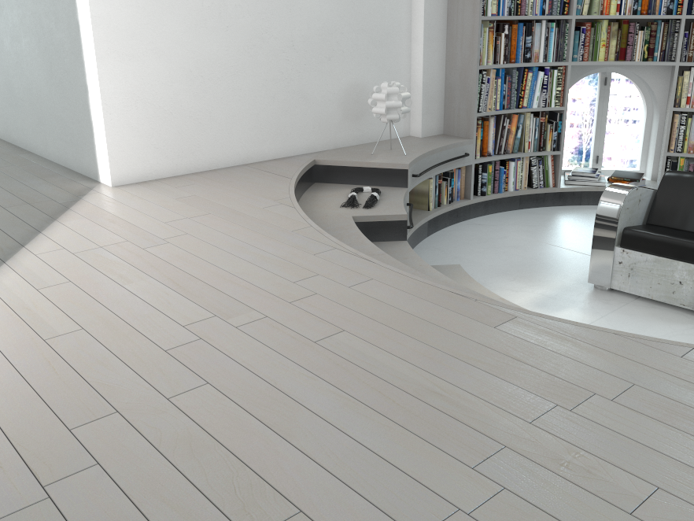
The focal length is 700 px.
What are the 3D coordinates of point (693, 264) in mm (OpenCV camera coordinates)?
(2014, 25, 3994)

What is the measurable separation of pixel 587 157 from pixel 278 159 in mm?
19937

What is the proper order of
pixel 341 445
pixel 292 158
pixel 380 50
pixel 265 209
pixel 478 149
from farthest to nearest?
1. pixel 478 149
2. pixel 380 50
3. pixel 292 158
4. pixel 265 209
5. pixel 341 445

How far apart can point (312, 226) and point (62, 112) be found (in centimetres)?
223

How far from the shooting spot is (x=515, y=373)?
6.88 ft

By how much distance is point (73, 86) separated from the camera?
4.42 meters

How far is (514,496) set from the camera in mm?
1578

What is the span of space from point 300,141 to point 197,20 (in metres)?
1.16

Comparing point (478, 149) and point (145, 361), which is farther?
point (478, 149)

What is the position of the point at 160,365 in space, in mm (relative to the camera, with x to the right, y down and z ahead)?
(-574, 324, 2182)

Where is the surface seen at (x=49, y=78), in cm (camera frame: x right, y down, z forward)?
(-199, -122, 471)

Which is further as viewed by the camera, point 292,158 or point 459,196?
point 459,196

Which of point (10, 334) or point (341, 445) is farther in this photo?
point (10, 334)

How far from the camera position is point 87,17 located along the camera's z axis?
4.01 metres

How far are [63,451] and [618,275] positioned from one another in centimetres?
354

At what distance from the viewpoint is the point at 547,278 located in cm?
467

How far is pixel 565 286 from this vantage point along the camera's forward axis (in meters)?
4.53

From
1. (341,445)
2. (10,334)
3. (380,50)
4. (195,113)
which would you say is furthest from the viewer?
(380,50)

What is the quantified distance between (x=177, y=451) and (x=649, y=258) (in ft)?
10.9

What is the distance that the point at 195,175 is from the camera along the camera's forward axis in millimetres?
4607

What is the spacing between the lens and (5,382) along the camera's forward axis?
2100 millimetres

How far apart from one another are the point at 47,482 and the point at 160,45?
10.6 feet

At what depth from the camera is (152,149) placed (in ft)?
14.6
